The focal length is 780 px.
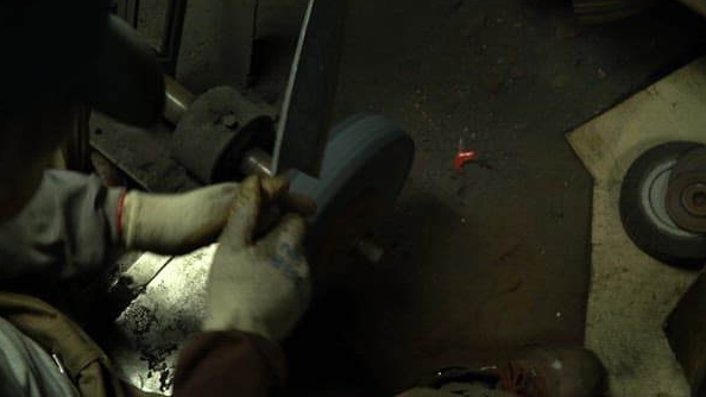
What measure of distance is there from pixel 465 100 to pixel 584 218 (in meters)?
0.50

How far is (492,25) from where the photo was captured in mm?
2478

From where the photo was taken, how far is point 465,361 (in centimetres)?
212

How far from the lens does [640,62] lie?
240 cm

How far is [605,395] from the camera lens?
207 centimetres

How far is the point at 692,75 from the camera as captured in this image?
7.61ft

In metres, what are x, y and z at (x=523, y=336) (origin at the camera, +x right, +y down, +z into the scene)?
(0.47, 0.38, 2.16)

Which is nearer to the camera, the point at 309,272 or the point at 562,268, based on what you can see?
the point at 309,272

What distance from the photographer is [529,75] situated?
2422 mm

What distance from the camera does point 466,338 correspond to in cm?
215

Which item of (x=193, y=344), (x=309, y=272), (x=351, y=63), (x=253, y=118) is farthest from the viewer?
(x=351, y=63)

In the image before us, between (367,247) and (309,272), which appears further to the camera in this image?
(367,247)

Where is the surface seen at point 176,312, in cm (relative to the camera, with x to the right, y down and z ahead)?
(-40, 25, 175)

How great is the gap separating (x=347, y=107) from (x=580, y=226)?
30.8 inches

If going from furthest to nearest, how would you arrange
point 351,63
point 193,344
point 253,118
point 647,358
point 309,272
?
point 351,63
point 647,358
point 253,118
point 309,272
point 193,344

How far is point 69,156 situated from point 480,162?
1.22 metres

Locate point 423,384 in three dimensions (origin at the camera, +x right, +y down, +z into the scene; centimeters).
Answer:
(18, 48, 203)

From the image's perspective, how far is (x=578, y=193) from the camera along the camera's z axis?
90.4 inches

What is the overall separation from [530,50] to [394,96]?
0.45m

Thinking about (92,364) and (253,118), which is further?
(253,118)

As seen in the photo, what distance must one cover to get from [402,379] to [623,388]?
59 cm

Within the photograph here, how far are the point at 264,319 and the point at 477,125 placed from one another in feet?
3.93

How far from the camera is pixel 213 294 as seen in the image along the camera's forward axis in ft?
4.65
